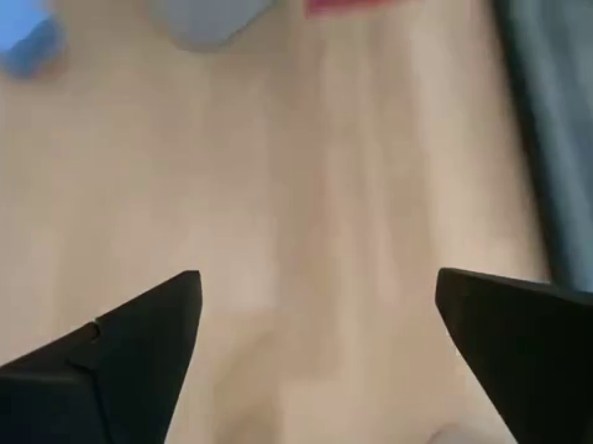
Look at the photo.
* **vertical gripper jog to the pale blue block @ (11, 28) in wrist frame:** Up: 8.3cm
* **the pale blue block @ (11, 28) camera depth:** 26.1cm
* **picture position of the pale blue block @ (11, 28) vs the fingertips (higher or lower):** Higher
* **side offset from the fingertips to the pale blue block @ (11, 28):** Left: 19.1cm
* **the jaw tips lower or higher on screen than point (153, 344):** Higher
